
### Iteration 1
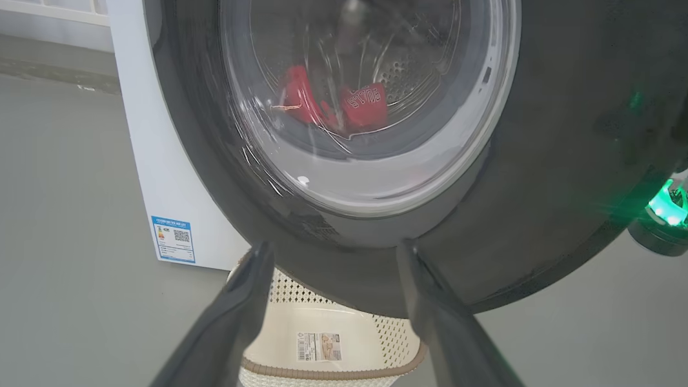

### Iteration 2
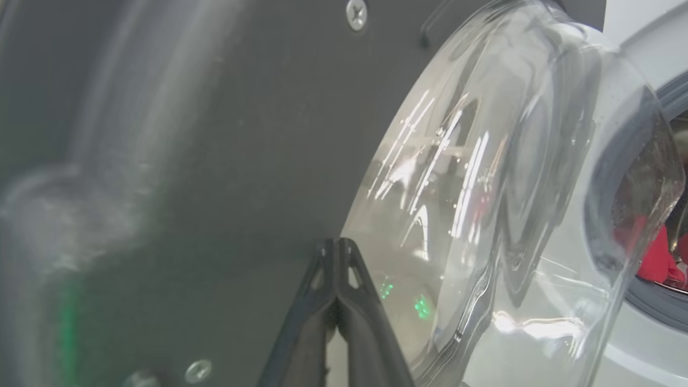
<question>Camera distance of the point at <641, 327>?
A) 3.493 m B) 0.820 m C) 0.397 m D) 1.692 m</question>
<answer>C) 0.397 m</answer>
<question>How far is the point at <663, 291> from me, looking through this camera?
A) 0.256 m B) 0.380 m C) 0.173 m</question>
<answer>B) 0.380 m</answer>
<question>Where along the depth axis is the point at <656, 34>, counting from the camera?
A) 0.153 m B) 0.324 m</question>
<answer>B) 0.324 m</answer>
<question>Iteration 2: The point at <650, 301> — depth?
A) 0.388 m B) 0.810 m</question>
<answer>A) 0.388 m</answer>
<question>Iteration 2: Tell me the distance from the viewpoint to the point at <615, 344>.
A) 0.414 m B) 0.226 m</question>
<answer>A) 0.414 m</answer>
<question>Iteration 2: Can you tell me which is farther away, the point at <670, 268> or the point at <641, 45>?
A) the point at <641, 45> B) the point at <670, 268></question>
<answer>B) the point at <670, 268></answer>
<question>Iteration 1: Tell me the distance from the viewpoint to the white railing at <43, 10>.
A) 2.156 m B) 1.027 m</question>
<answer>B) 1.027 m</answer>
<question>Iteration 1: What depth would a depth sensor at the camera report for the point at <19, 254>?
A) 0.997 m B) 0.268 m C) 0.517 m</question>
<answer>C) 0.517 m</answer>
